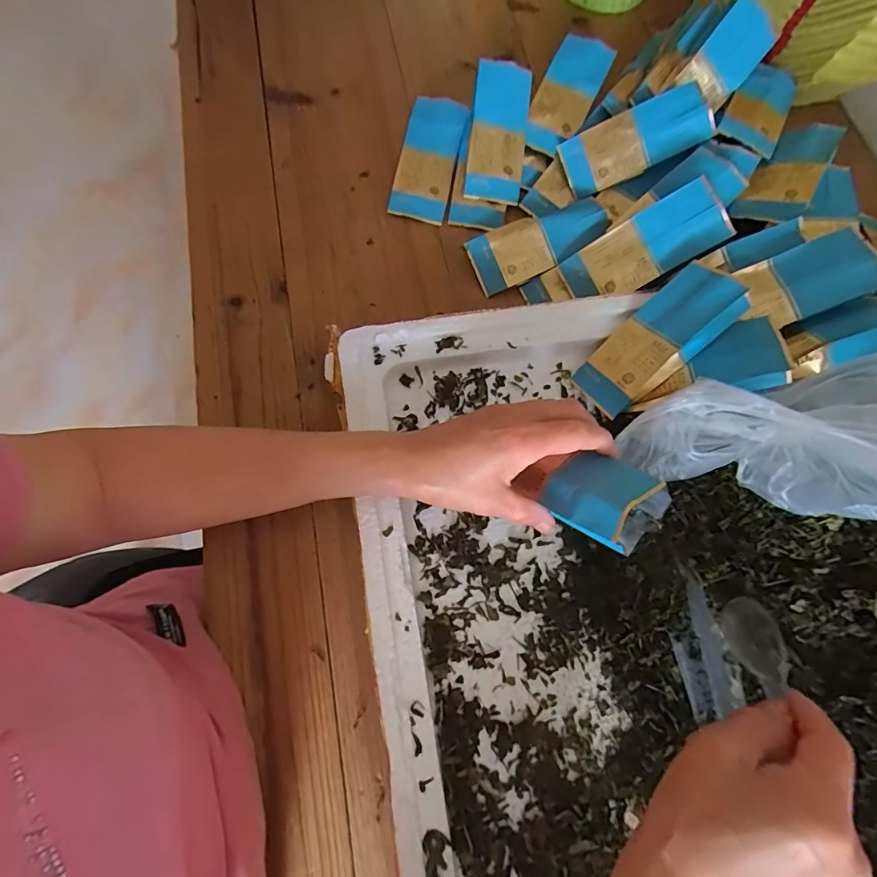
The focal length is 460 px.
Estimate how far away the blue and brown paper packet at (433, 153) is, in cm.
45.5
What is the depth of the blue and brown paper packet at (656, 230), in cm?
39.3
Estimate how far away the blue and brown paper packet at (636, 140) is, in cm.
43.2
